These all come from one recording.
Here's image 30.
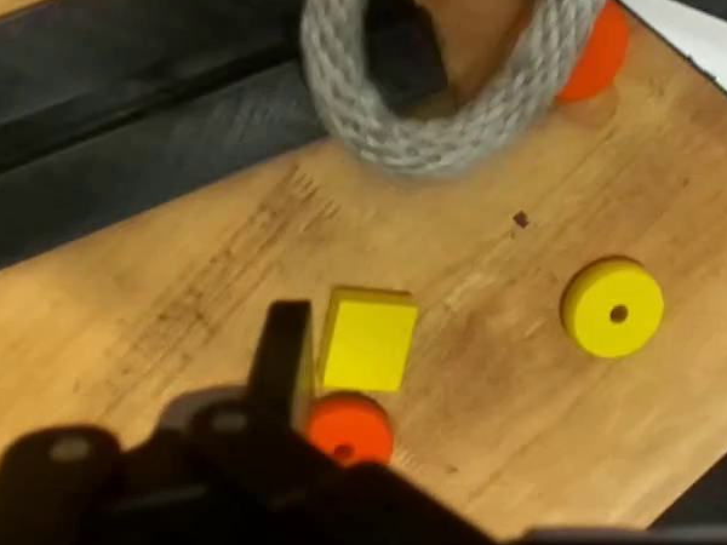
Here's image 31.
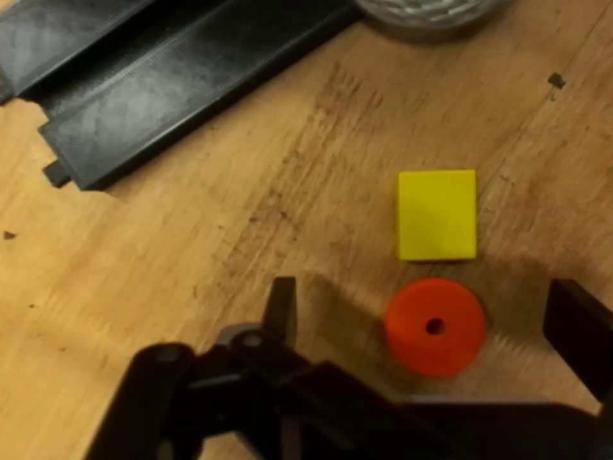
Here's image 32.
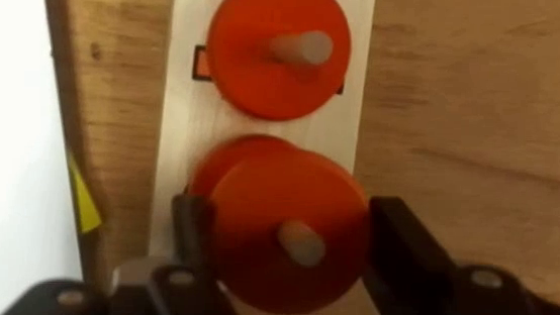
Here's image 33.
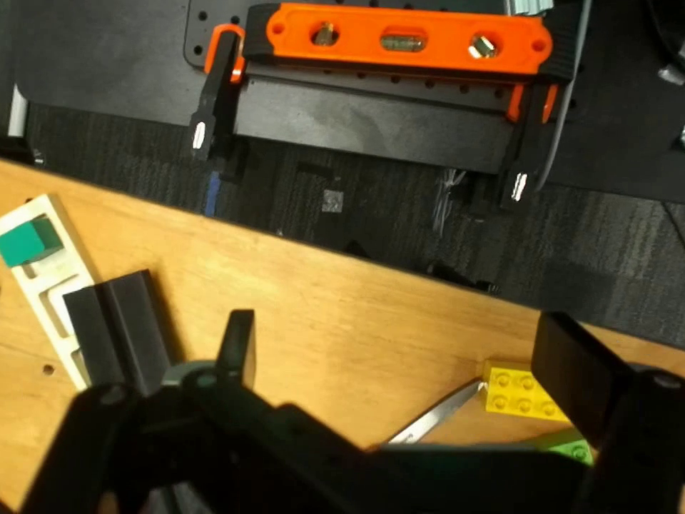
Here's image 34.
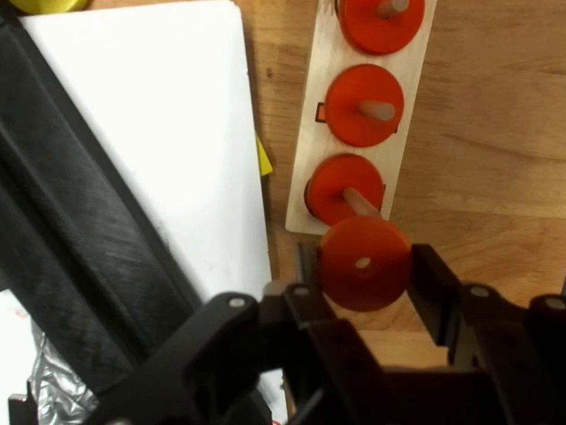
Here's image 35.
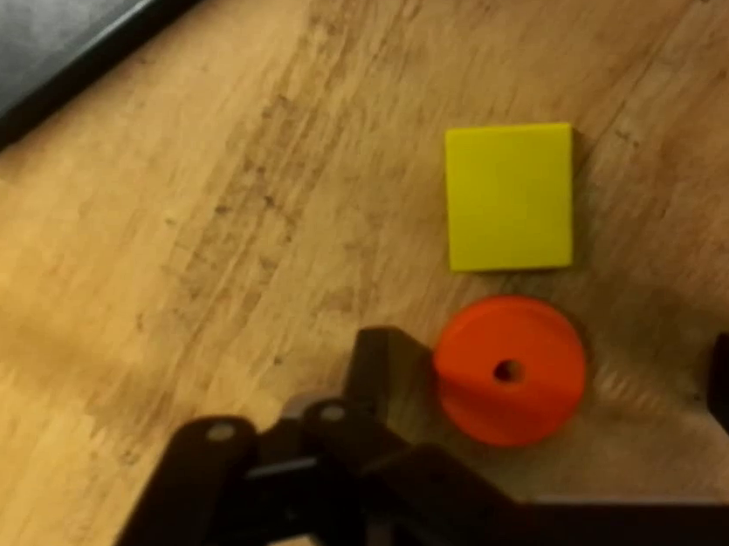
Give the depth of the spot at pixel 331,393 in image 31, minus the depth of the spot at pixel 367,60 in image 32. -5.0 inches
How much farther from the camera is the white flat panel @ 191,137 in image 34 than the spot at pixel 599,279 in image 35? 1.6 inches
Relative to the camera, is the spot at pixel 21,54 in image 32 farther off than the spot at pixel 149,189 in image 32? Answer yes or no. no
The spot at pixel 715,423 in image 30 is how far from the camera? 14.2 inches
